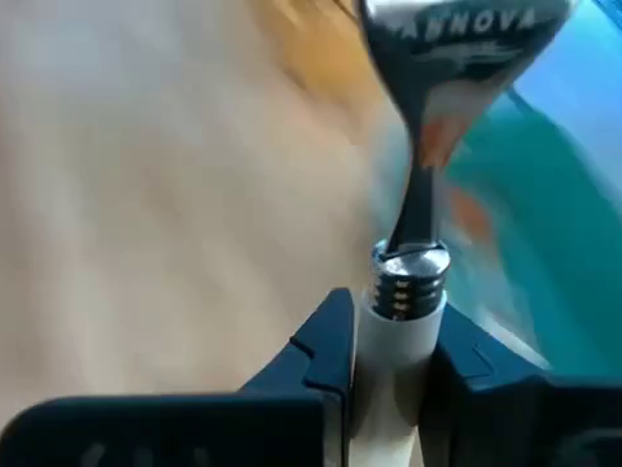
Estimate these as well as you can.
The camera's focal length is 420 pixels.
The camera depth at the spoon at x=459, y=47 is 0.06m.
The camera depth at the silver collar at x=404, y=275 is 0.07m.
The camera depth at the surface at x=180, y=61 is 0.34m.
